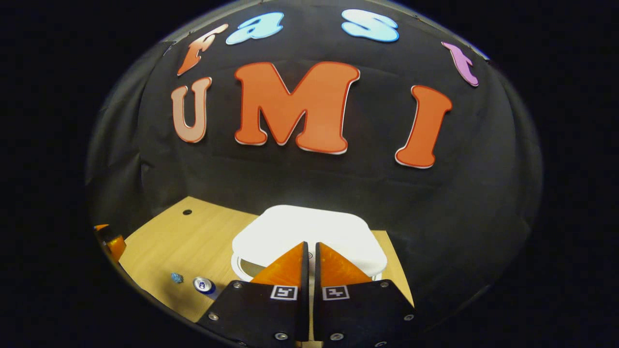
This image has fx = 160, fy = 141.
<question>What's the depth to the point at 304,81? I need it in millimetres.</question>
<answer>324</answer>
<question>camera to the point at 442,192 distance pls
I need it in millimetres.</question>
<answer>421</answer>
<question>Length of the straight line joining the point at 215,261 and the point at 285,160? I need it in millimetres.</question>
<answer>457</answer>
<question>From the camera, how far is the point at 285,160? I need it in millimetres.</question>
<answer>466</answer>
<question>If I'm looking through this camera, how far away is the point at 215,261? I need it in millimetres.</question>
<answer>377</answer>
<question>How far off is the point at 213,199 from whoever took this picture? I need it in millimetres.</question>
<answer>660</answer>
